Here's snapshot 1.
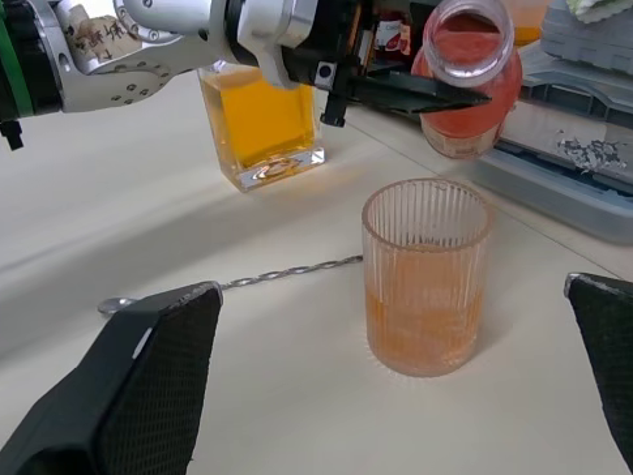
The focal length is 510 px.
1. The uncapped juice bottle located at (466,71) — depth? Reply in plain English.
Estimated at 10.2 inches.
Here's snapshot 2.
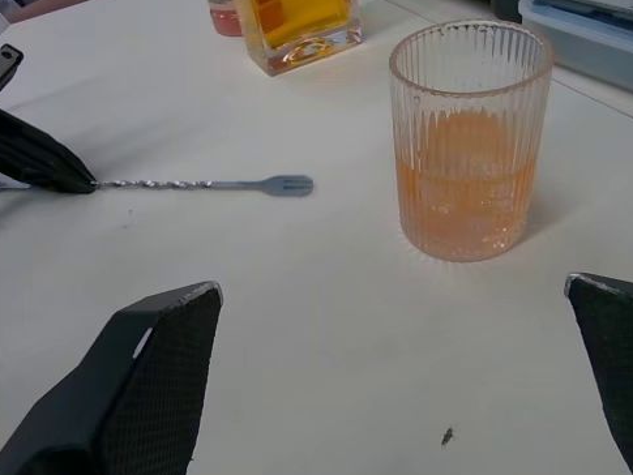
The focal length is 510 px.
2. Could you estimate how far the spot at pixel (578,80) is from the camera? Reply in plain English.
13.9 inches from the camera.
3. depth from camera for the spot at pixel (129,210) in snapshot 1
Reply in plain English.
Depth: 17.6 inches.
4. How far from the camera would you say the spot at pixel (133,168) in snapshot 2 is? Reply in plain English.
Somewhere near 13.7 inches.
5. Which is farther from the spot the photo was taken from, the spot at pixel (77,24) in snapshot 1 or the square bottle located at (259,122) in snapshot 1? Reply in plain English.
The square bottle located at (259,122) in snapshot 1 is the more distant one.
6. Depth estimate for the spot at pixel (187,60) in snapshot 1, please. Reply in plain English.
Close to 12.0 inches.
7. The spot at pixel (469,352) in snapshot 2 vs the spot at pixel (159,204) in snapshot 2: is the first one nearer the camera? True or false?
true
